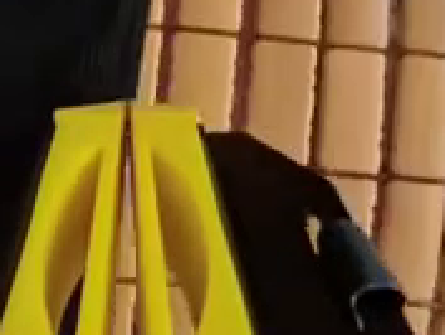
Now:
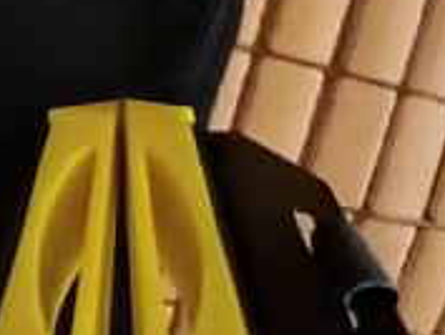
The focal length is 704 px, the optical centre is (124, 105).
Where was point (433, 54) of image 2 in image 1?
[348, 5]
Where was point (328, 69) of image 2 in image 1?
[240, 34]
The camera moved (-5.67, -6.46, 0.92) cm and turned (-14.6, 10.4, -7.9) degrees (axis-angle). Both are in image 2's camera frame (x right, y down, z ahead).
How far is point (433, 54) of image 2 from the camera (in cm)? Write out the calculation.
Match in image 1: (348, 5)
Lens distortion: too large to triangulate
Estimated depth ≈ 21.1 cm
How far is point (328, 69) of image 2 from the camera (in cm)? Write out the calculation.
Match in image 1: (240, 34)
Lens distortion: too large to triangulate
Estimated depth ≈ 20.8 cm
